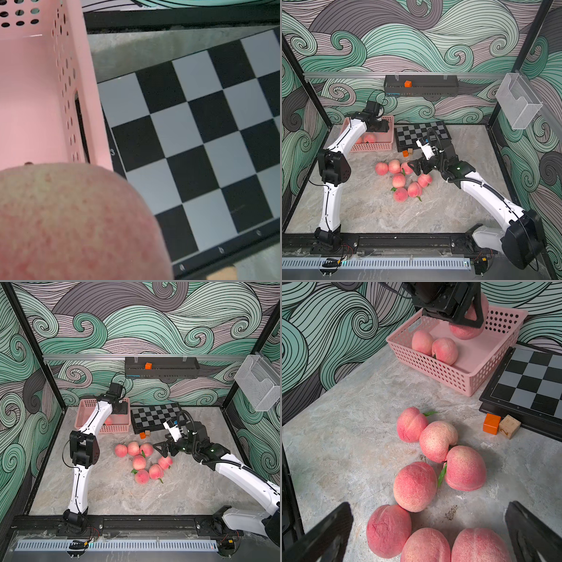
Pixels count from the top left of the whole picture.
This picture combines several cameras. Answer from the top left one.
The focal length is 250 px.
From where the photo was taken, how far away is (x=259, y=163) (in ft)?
0.92

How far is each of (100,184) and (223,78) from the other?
0.767 feet

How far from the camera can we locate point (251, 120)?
0.935 ft

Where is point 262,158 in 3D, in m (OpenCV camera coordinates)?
(0.106, 0.016, 0.284)

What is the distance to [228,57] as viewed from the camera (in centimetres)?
28.4

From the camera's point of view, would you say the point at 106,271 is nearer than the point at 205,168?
Yes

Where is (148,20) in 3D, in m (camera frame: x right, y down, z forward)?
(0.008, -0.137, 0.321)

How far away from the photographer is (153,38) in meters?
0.30

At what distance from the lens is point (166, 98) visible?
0.824 ft

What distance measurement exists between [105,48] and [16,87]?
0.11 metres

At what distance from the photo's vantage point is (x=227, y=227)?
0.26m

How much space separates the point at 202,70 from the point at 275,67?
0.253 ft

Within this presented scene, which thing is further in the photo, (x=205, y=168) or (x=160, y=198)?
(x=205, y=168)

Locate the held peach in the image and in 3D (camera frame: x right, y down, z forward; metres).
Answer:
(56, 253), at (-0.020, 0.026, 0.057)

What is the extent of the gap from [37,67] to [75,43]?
0.08 meters

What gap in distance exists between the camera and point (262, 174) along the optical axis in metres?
0.28

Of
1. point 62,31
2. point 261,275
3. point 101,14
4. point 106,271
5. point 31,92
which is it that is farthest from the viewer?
point 261,275

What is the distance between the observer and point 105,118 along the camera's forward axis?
22.4cm
